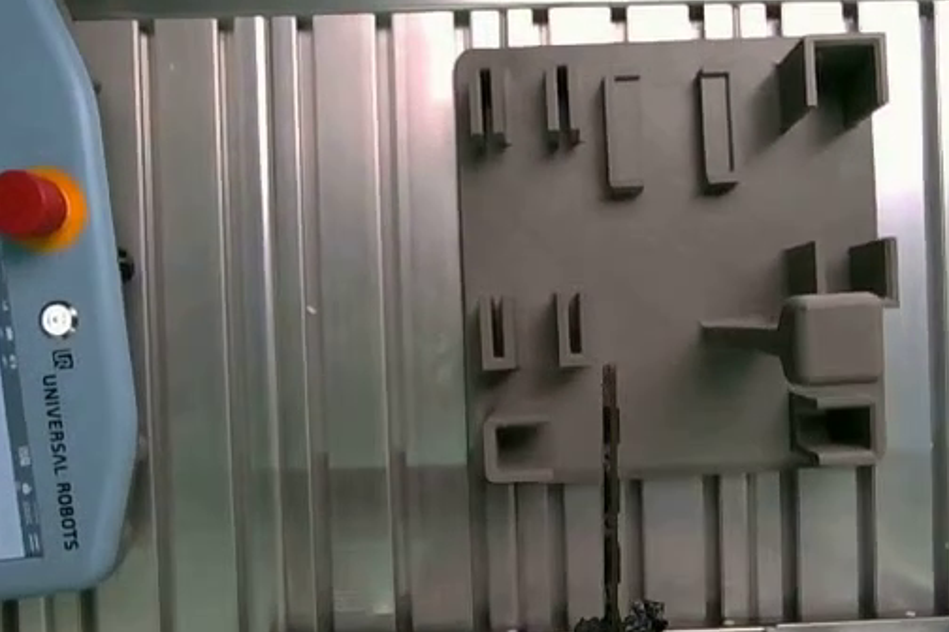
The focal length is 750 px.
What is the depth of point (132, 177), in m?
0.368
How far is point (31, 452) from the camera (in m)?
0.331
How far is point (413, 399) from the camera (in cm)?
37.5
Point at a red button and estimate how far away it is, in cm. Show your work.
Pixel: (23, 204)
Endpoints: (24, 172), (24, 236)
Apparent span = 236 − 172 = 64 px
Real span ≈ 2.7 cm
Distance = focal length × real span ÷ apparent span = 750 × 2.7 ÷ 64 = 31.6 cm
